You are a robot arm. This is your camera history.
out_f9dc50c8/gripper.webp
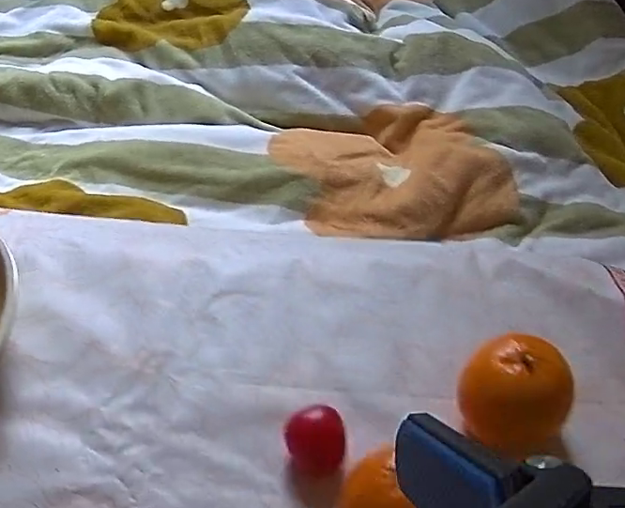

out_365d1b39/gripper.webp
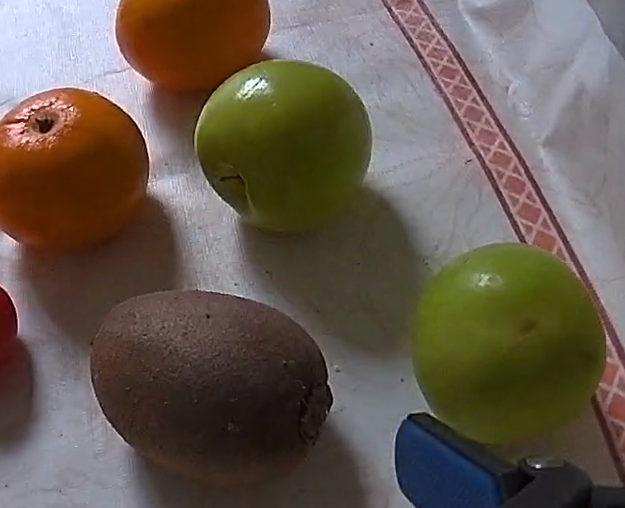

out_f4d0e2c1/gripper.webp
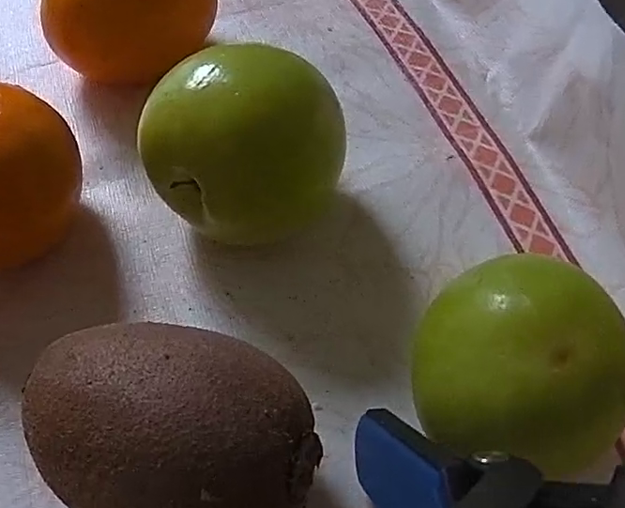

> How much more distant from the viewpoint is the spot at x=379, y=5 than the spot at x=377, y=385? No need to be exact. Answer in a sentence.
The distance from the camera to the spot at x=379, y=5 exceeds that to the spot at x=377, y=385 by 9 centimetres.
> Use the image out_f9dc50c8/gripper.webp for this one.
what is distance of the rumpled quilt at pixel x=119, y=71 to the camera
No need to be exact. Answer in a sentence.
The rumpled quilt at pixel x=119, y=71 is at a depth of 91 centimetres.
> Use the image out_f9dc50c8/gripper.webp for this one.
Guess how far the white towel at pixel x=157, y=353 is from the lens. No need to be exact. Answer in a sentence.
The camera is separated from the white towel at pixel x=157, y=353 by 39 centimetres.
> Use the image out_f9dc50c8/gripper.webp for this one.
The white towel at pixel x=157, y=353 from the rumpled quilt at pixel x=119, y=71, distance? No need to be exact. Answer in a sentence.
The 3D distance between the white towel at pixel x=157, y=353 and the rumpled quilt at pixel x=119, y=71 comes to 63 centimetres.
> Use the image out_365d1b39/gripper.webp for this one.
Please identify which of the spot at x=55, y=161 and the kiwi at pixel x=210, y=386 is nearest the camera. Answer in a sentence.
Looking at the spot at x=55, y=161 and the kiwi at pixel x=210, y=386, the camera sits closer to the kiwi at pixel x=210, y=386.
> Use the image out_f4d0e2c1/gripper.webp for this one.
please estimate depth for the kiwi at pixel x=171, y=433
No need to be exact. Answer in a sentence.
The kiwi at pixel x=171, y=433 lies at roughly 11 centimetres from the camera.
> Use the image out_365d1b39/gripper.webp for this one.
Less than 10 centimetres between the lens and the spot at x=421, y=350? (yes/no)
no
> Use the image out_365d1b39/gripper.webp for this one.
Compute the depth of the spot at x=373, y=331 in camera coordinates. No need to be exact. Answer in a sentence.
The spot at x=373, y=331 has a depth from the camera of 21 centimetres.
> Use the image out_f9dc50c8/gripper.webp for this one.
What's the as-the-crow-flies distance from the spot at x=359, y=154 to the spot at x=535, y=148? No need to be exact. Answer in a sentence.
The distance from the spot at x=359, y=154 to the spot at x=535, y=148 is 21 centimetres.
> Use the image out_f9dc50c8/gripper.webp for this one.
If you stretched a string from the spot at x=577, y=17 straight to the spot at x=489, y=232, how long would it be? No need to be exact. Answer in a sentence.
The vector from the spot at x=577, y=17 to the spot at x=489, y=232 has a length of 48 centimetres.
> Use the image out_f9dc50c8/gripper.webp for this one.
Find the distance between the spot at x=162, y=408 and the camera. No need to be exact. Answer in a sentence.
The range from the camera to the spot at x=162, y=408 is 36 centimetres.
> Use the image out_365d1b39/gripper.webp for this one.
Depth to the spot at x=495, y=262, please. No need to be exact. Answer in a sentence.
The spot at x=495, y=262 lies at roughly 17 centimetres from the camera.
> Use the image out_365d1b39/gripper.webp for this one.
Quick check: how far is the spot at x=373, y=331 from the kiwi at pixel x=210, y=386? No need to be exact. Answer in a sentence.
A string stretched from the spot at x=373, y=331 to the kiwi at pixel x=210, y=386 would measure 6 centimetres.
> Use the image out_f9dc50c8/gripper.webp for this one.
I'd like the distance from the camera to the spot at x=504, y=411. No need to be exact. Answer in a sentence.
The distance between the lens and the spot at x=504, y=411 is 33 centimetres.
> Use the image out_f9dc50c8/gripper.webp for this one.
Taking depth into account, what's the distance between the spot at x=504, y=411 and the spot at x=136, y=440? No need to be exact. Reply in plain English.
Straight-line distance, the spot at x=504, y=411 to the spot at x=136, y=440: 19 centimetres.
